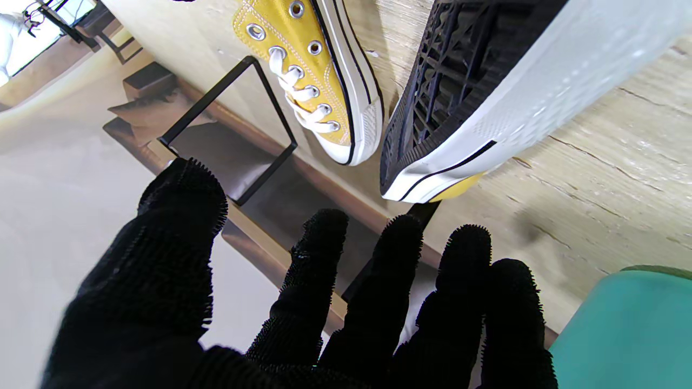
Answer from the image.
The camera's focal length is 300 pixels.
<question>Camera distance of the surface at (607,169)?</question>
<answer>16.3 centimetres.</answer>
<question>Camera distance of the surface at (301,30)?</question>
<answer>17.7 centimetres.</answer>
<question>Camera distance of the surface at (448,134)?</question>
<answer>10.3 centimetres.</answer>
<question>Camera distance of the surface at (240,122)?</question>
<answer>65.6 centimetres.</answer>
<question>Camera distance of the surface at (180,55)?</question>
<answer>60.6 centimetres.</answer>
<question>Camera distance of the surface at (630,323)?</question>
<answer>17.9 centimetres.</answer>
